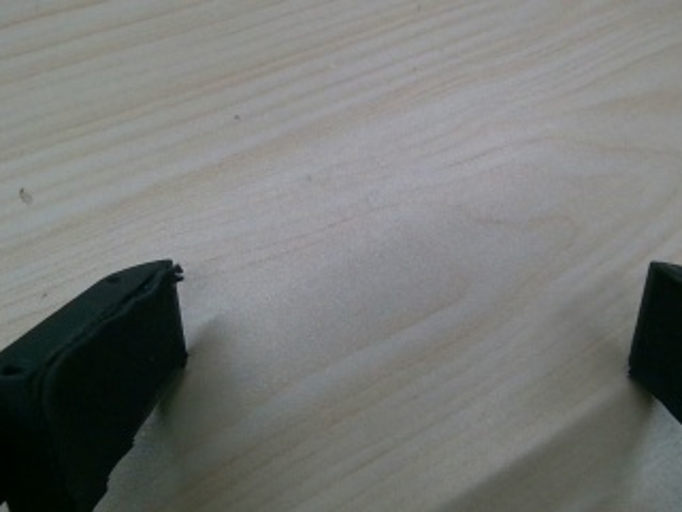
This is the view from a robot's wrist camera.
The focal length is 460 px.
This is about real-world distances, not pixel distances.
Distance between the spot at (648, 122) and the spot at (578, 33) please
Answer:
Approx. 0.038 meters.
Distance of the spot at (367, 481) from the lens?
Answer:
Approx. 0.086 meters.
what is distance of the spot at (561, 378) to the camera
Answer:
Approx. 0.092 meters.
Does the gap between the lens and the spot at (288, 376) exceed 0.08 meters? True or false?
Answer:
True.
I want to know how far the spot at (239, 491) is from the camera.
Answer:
Approx. 0.086 meters.
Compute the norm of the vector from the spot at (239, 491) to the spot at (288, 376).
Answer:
Approx. 0.023 meters.
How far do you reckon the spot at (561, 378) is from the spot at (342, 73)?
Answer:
Approx. 0.099 meters.
